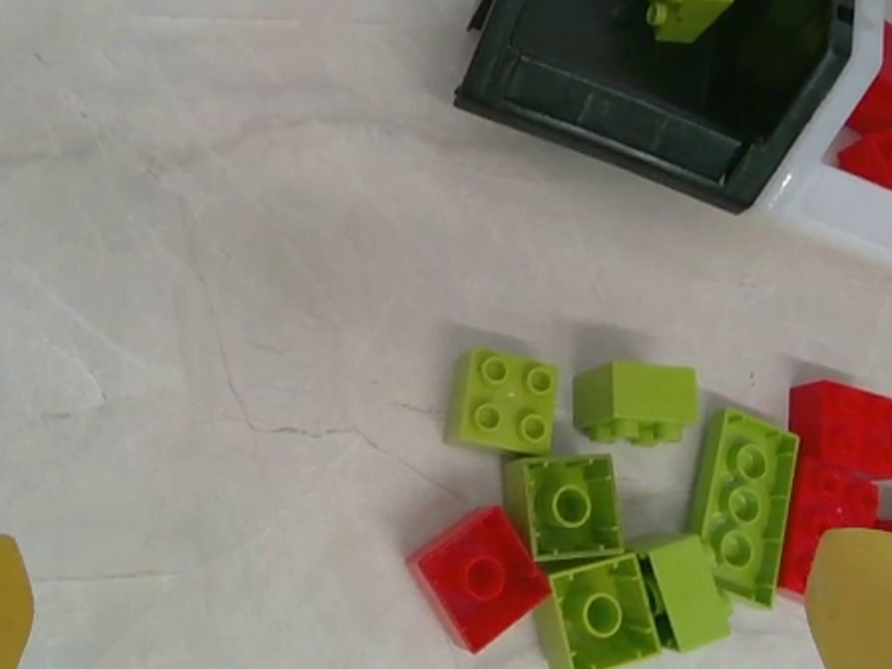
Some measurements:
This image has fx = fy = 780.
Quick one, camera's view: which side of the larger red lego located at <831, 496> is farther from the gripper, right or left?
Right
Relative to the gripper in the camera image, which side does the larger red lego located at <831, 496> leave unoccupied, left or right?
Left
